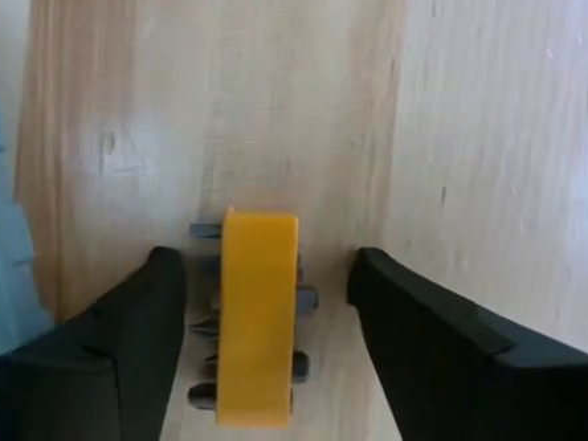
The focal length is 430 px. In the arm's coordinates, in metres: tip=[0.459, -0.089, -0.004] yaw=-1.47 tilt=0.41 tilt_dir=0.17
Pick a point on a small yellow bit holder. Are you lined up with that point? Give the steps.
Small yellow bit holder: pixel (256, 315)
Where the gripper would land: (286, 276)
Gap right in the image ≈ -0.008 m
Gap up in the image ≈ -0.007 m
Image right, in the arm's axes = (cos(yaw), sin(yaw)) = (cos(-1.47), sin(-1.47)) = (0.101, -0.995)
Image up, in the arm's axes = (-sin(yaw), cos(yaw)) = (0.995, 0.101)
Move = gap right × image right + gap up × image up = -0.008 × (0.101, -0.995) + (-0.007) × (0.995, 0.101) = (-0.008, 0.007) m
Goal = tip + move = (0.459, -0.089) + (-0.008, 0.007) = (0.451, -0.082) m
Distance to move = √((-0.008)² + 0.007²) = 0.011 m
Lined up (within 0.02 m)? 0.011 < 0.02, so yes
